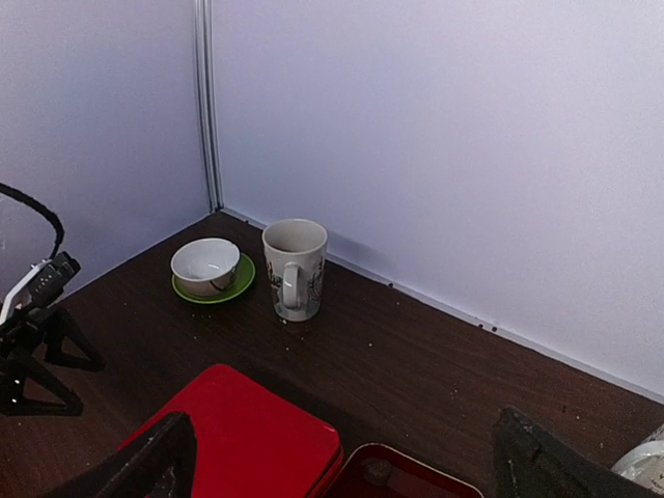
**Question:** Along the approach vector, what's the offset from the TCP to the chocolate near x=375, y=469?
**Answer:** Close to 14.6 cm.

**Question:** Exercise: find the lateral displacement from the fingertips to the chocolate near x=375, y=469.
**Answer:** Around 3.9 cm right.

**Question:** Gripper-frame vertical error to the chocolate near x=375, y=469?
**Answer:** 27.2 cm down in the tool frame.

